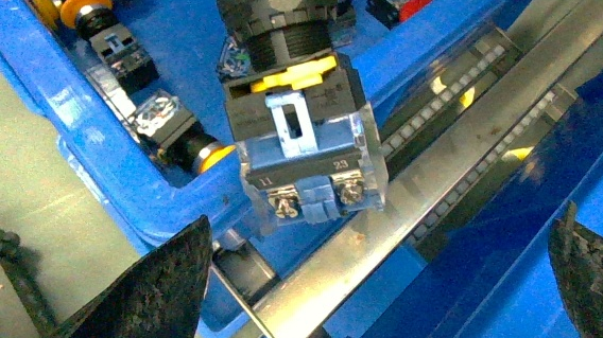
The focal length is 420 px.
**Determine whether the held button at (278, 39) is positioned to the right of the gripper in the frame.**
No.

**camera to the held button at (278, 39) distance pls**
Maybe 0.105m.

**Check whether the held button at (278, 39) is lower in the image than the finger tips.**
No.

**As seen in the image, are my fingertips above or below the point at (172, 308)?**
In the image, the fingertips are above the point at (172, 308).

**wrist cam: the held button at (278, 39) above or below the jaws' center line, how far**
The held button at (278, 39) is 0.039m up.

